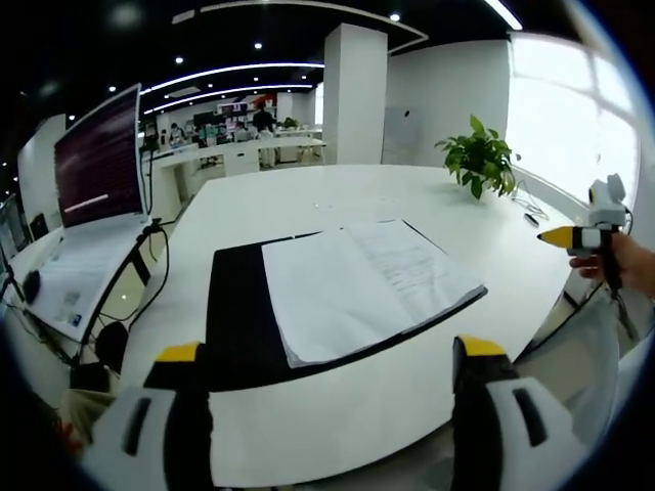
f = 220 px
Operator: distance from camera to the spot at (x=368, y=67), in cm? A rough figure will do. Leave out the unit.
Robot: 219
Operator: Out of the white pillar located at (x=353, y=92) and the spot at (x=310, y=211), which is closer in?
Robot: spot at (x=310, y=211)
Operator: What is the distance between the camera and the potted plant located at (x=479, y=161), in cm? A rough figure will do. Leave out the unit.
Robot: 70
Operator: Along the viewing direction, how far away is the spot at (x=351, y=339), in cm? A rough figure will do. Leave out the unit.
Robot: 27
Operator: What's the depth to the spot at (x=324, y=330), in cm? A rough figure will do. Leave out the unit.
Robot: 28
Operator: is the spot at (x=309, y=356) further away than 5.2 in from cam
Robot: Yes
